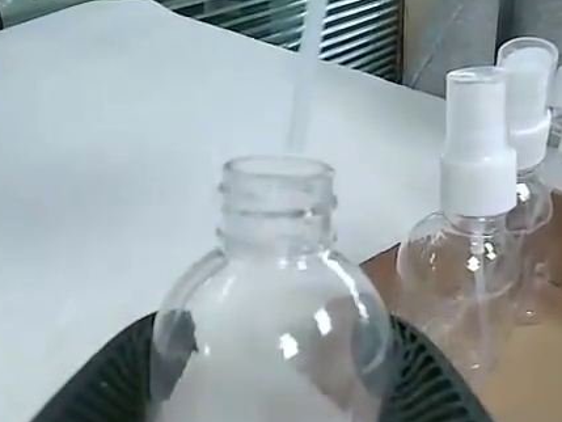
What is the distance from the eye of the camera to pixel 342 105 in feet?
1.89

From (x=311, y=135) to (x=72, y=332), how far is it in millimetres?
283

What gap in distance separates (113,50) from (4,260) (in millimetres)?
347

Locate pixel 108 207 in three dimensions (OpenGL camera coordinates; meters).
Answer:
(-0.121, 0.002, -0.414)

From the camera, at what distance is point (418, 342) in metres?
0.11

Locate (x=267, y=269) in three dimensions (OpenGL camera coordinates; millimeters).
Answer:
(-3, -11, -115)

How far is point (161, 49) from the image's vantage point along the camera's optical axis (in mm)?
648

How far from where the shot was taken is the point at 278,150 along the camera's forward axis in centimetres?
49.9

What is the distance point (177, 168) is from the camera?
0.46 metres

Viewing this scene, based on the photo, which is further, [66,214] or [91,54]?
[91,54]

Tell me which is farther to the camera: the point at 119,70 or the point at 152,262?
the point at 119,70

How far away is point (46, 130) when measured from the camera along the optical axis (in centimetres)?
48.8

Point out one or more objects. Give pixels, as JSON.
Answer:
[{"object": "open clear bottle", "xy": [274, 345]}]

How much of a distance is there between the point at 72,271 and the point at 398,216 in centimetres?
23.0

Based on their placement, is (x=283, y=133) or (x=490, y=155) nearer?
(x=490, y=155)

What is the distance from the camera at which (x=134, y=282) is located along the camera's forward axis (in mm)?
362

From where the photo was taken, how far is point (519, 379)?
0.967 ft
